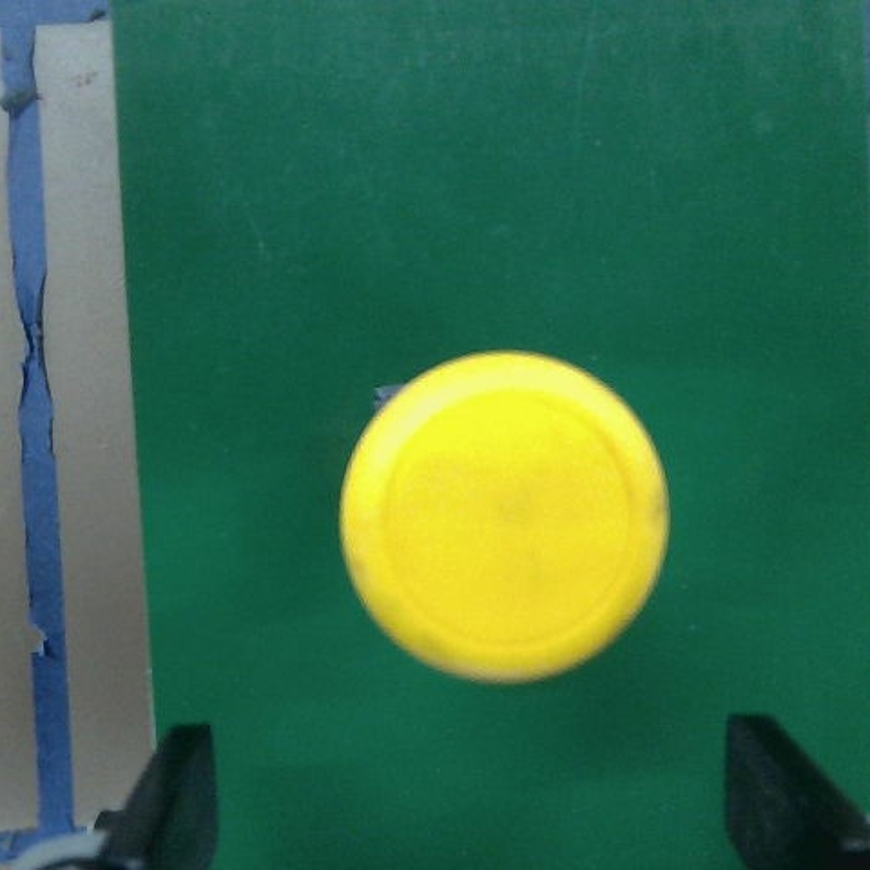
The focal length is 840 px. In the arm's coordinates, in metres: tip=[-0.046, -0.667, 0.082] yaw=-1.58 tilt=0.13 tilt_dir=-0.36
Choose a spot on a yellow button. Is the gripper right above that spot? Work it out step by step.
Yellow button: pixel (504, 497)
Where the gripper would land: (457, 716)
Gap right in the picture ≈ 0.004 m
Gap up in the picture ≈ 0.048 m
Picture right, in the arm's axes = (cos(yaw), sin(yaw)) = (cos(-1.58), sin(-1.58)) = (-0.009, -1.000)
Picture up, in the arm's axes = (-sin(yaw), cos(yaw)) = (1.000, -0.009)
Move = gap right * picture right + gap up * picture up = 0.004 * (-0.009, -1.000) + 0.048 * (1.000, -0.009) = (0.048, -0.004) m
New position = tip + move = (-0.046, -0.667) + (0.048, -0.004) = (0.002, -0.671) m
Distance to move = sqrt(0.048^2 + (-0.004)^2) = 0.048 m
Lined up (within 0.02 m)? 0.048 >= 0.02, so no
